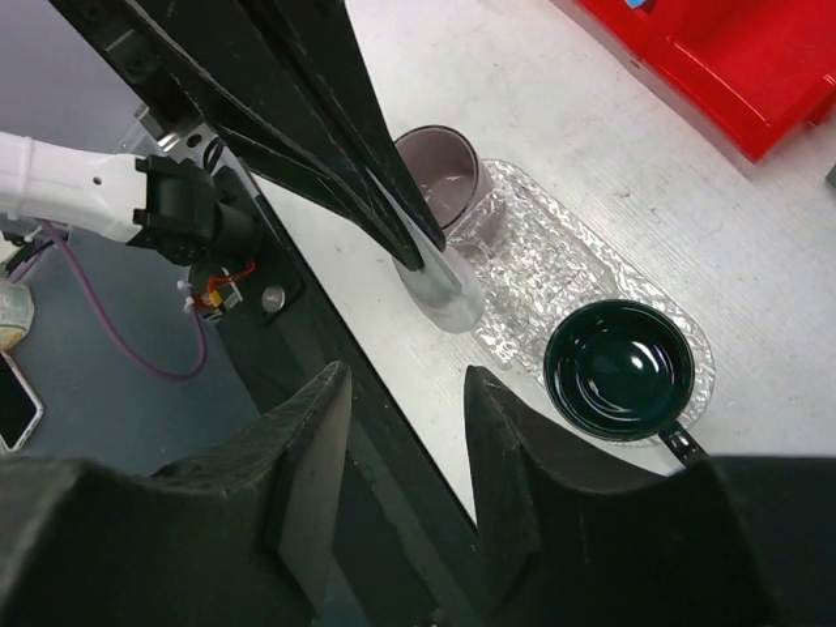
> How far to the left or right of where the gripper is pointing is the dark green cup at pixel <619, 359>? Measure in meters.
Right: 0.159 m
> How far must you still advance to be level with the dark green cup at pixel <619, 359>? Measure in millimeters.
143 mm
